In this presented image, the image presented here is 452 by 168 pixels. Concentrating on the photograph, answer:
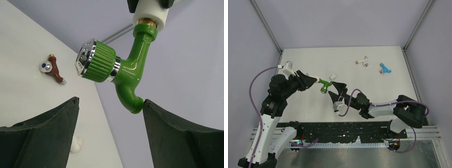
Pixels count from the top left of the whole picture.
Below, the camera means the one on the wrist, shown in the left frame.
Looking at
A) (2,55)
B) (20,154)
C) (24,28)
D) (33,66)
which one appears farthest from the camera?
(24,28)

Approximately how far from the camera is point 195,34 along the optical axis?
2.168ft

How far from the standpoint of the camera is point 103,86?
78.1cm

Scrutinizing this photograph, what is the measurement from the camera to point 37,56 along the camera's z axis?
1.438 ft

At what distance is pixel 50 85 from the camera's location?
0.430m

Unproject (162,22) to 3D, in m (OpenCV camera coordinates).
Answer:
(0.052, -0.064, 0.141)

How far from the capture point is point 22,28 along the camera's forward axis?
0.437m

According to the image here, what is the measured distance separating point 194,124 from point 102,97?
2.290 ft

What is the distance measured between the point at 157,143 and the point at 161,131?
1.4cm

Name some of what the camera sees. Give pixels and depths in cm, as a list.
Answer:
- brown faucet [53, 69]: 43.2 cm

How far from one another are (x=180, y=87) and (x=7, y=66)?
64.2 centimetres

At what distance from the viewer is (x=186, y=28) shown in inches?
26.94

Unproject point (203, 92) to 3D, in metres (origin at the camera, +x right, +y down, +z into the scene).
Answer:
(0.395, 0.039, 0.587)

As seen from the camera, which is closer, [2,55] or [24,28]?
[2,55]

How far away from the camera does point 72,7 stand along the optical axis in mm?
591

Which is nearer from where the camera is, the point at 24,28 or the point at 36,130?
the point at 36,130

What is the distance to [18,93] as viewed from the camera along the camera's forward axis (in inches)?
12.34

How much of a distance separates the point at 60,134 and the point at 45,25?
661 millimetres
